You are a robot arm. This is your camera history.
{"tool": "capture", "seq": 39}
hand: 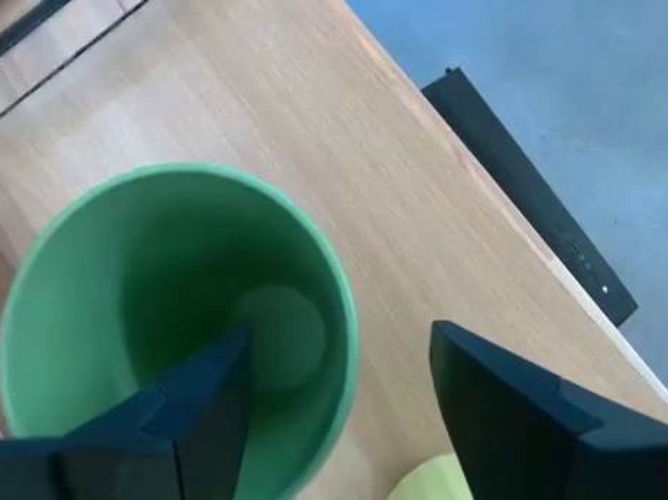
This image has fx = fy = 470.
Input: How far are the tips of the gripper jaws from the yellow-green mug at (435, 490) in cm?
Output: 14.2 cm
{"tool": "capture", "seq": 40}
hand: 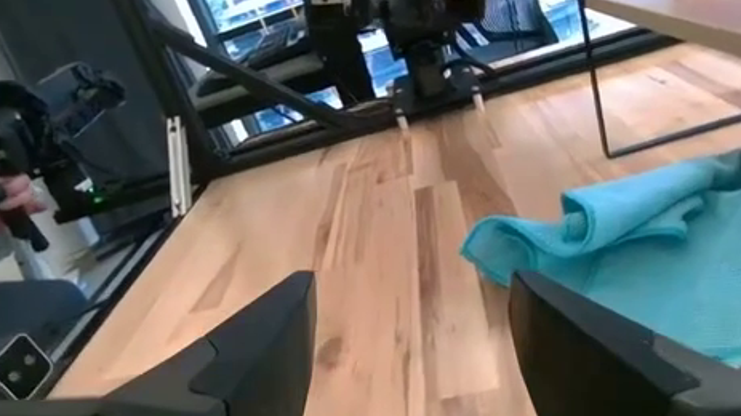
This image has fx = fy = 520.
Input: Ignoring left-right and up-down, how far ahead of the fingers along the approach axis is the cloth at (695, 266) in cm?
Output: 17.0 cm
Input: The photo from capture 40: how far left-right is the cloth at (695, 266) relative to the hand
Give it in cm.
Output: right: 17.6 cm
